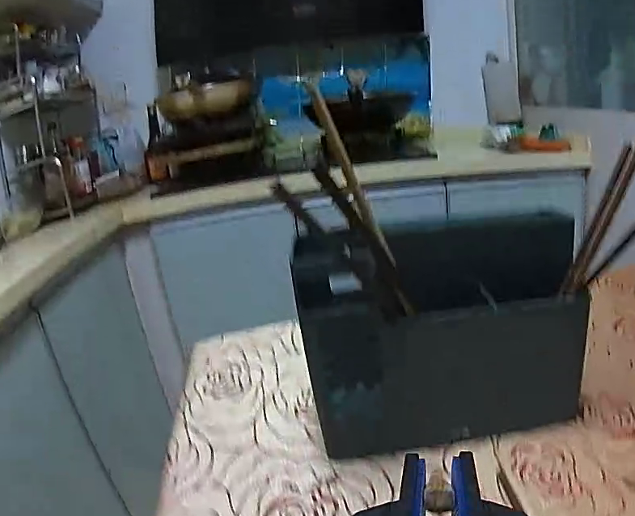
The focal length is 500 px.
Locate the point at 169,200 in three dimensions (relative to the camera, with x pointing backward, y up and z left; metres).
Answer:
(-1.178, 0.146, 0.363)

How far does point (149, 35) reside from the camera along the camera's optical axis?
5.132 ft

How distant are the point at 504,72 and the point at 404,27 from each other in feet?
1.213

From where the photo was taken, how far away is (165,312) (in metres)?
1.263

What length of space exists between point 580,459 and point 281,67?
156.5 cm

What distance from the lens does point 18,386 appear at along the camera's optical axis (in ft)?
2.189

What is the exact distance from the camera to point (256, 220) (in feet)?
3.922

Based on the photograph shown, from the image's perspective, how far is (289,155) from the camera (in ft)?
4.855

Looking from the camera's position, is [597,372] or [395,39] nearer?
[597,372]

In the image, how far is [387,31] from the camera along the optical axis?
1.477 meters

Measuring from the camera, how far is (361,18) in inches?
57.48

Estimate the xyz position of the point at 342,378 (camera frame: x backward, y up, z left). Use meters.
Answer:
(-0.342, -0.083, -0.017)

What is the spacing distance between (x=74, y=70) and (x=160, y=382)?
104.2cm

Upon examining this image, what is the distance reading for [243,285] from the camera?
124.3cm

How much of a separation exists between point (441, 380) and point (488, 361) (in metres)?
0.037

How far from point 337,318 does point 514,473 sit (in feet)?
0.558

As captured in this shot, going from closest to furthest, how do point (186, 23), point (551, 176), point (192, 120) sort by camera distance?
point (551, 176), point (192, 120), point (186, 23)

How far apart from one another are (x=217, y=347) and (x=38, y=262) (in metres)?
0.447

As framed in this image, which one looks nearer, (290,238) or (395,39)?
(290,238)

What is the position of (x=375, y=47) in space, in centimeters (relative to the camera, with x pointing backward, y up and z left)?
(-159.5, 72.4, -16.3)

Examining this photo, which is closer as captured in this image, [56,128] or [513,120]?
[56,128]

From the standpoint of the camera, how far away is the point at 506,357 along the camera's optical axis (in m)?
0.333

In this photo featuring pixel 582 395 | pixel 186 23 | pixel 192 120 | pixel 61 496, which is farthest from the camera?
pixel 186 23
